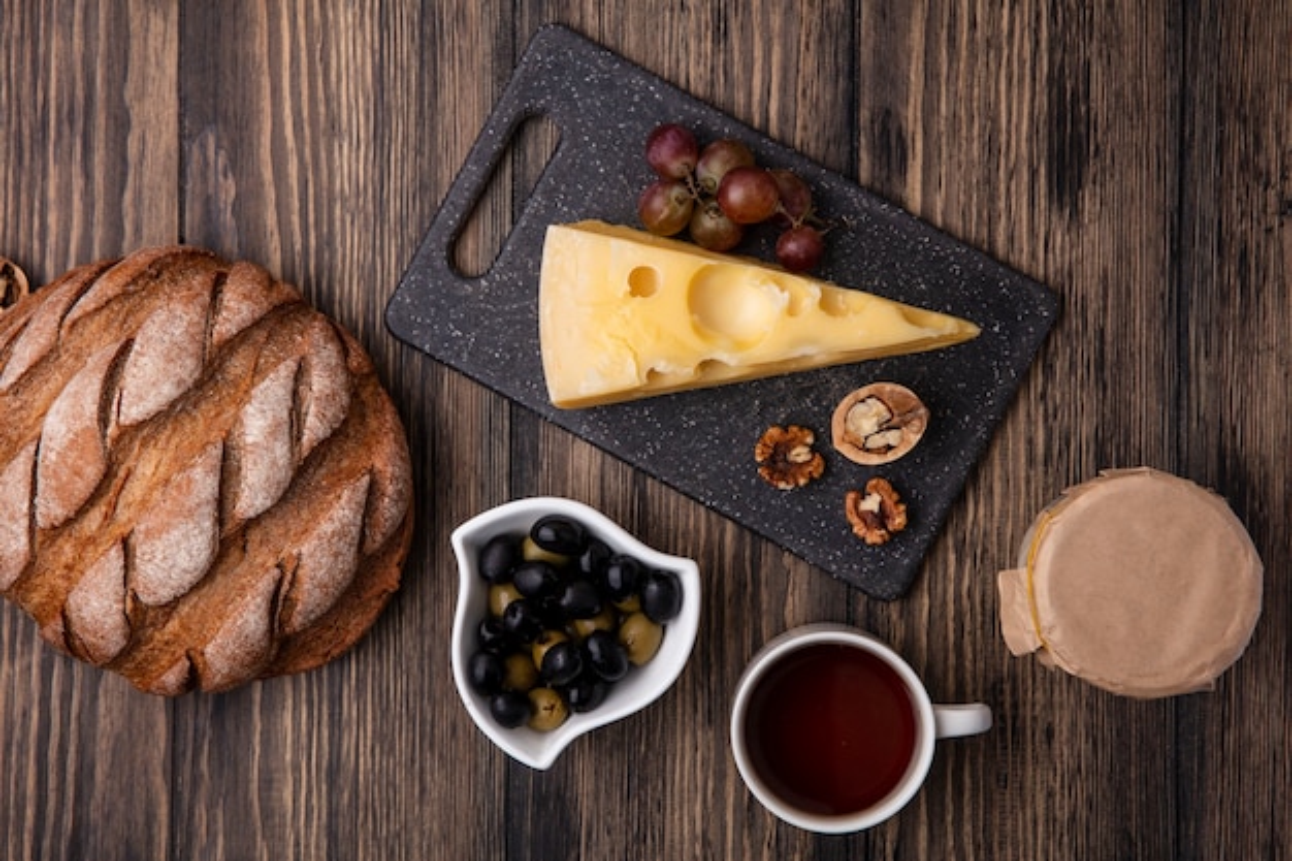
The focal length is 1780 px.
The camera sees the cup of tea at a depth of 73.7 centimetres.
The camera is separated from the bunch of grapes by 73.5 centimetres.
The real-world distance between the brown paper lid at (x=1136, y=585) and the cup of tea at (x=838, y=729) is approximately 13.5 centimetres.
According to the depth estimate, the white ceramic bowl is 73.5 centimetres from the camera.
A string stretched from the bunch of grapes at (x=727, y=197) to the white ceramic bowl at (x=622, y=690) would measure 20.9 centimetres.
